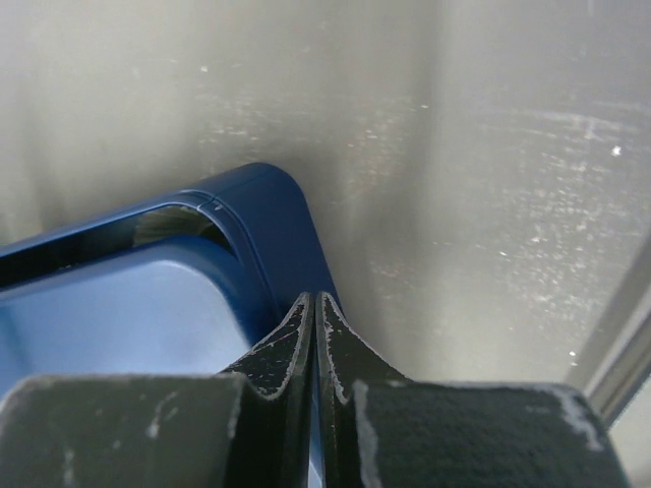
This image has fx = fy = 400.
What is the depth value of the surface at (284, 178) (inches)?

The depth is 7 inches.

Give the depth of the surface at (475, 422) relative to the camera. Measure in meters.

About 0.03 meters from the camera.

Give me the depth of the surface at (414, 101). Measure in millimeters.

It's roughly 150 millimeters from the lens.

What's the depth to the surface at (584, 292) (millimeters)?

It's roughly 156 millimeters from the lens.

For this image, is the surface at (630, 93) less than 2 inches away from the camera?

No

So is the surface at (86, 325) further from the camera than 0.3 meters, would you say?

No

